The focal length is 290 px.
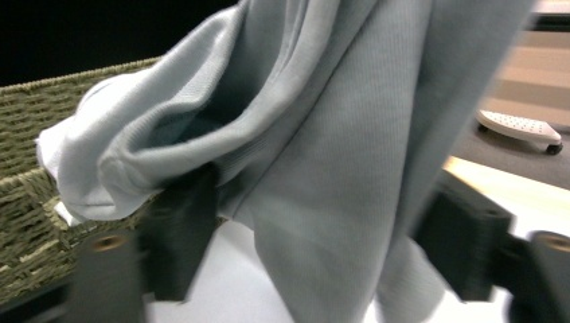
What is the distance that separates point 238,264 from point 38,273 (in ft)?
0.442

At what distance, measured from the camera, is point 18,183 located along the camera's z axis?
0.164m

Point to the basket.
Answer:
[27, 222]

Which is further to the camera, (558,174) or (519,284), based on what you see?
(558,174)

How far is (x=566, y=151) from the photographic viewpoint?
1.449 meters

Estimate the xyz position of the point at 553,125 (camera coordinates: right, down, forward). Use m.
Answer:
(1.435, -0.188, 1.550)

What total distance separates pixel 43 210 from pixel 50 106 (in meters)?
0.254

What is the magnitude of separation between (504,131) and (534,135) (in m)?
0.121

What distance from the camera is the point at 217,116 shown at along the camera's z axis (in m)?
0.089

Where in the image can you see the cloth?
(323,135)

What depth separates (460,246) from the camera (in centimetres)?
7.2

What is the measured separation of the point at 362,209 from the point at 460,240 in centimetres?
2.5

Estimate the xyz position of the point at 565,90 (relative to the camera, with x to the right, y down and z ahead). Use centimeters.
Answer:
(95.8, -24.0, 99.2)

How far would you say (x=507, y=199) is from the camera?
321 millimetres

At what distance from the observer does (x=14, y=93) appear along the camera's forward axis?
13.20 inches

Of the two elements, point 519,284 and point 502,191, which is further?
point 502,191

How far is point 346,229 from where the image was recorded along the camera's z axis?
78mm

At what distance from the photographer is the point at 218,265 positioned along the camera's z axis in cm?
24.8

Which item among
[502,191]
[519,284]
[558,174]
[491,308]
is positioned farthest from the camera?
[558,174]
